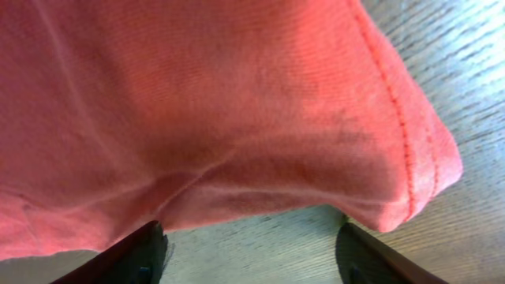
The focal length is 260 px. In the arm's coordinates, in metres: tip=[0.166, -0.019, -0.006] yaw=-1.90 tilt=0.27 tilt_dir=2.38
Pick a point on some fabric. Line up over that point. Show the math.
Fabric: pixel (200, 113)
Spot straight below the gripper: (252, 218)
Error right in the image ≈ -0.013 m
Error up in the image ≈ 0.053 m
Image right, in the arm's axes = (cos(yaw), sin(yaw)) = (cos(-1.90), sin(-1.90)) = (-0.323, -0.946)
Image up, in the arm's axes = (-sin(yaw), cos(yaw)) = (0.946, -0.323)
Move = error right × image right + error up × image up = -0.013 × (-0.323, -0.946) + 0.053 × (0.946, -0.323) = (0.054, -0.005) m
New position = tip + move = (0.166, -0.019) + (0.054, -0.005) = (0.220, -0.024) m
Length of the move = √(0.054² + (-0.005)²) = 0.054 m
Already lined up (within 0.02 m)? 0.054 ≥ 0.02, so no
